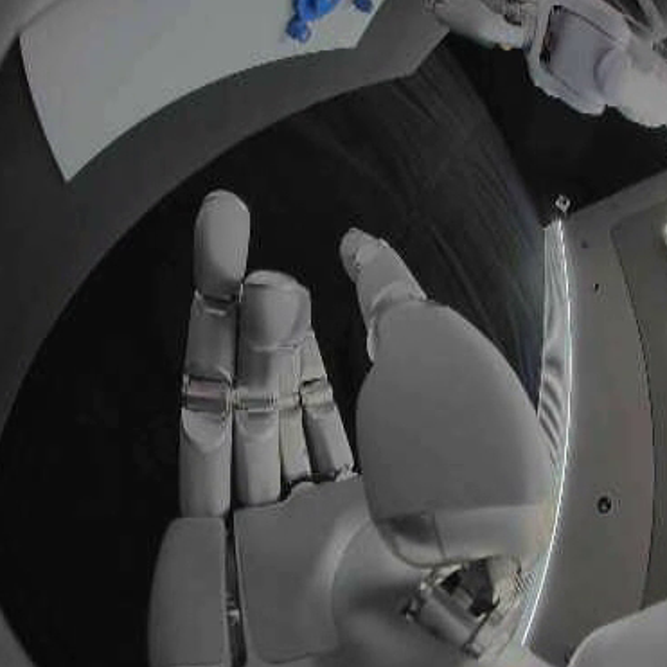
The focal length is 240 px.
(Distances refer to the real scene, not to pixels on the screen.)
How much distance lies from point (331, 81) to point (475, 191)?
54.29 inches

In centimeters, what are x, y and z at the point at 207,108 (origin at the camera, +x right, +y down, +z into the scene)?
(-13.6, -18.7, 19.6)

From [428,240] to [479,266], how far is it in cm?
44.1

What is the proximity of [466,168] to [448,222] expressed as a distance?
0.546 m

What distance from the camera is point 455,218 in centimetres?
111.3

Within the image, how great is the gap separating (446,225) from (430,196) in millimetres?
140

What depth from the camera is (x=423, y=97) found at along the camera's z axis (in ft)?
3.864

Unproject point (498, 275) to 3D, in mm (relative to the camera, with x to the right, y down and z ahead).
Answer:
(1039, -299, 1292)

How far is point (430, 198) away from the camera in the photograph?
1.027 metres

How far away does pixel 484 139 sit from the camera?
156.9 centimetres

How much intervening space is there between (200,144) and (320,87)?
22.5 centimetres

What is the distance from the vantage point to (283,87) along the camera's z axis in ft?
0.860

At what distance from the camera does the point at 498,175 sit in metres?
1.585

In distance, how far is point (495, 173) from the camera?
5.076 ft

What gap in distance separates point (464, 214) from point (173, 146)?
1.380 m

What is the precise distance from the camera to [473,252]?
1.160 m

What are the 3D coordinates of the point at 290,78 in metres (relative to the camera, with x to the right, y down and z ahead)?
(-0.064, -0.273, 0.255)

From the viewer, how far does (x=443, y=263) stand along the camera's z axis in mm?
1005
